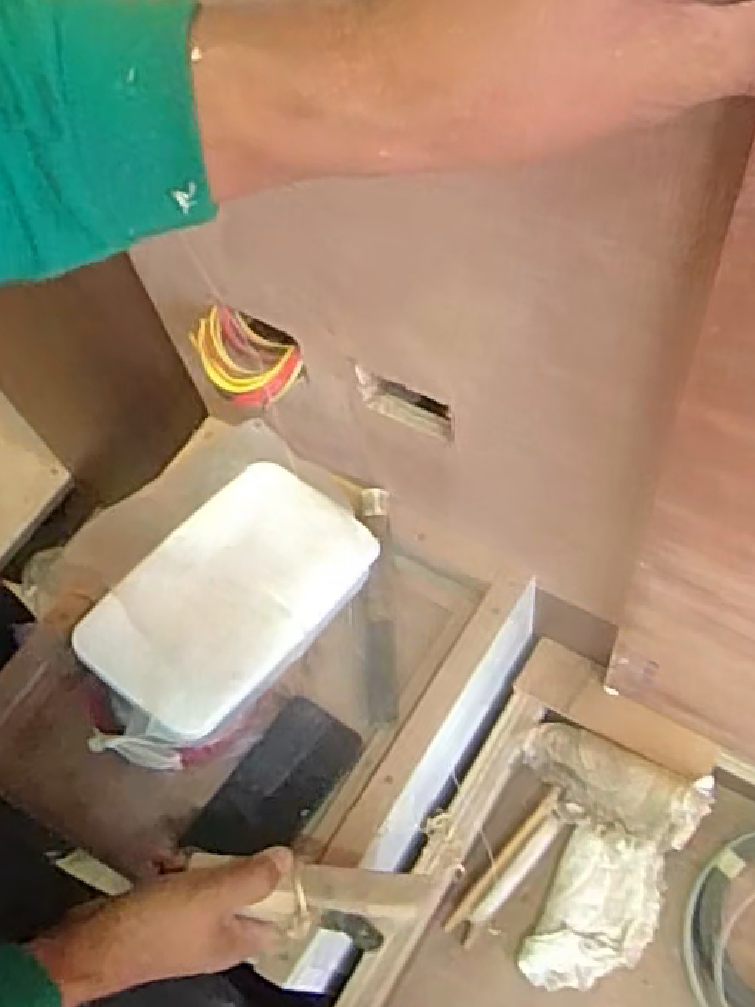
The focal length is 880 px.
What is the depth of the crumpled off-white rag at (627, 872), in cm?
78.8
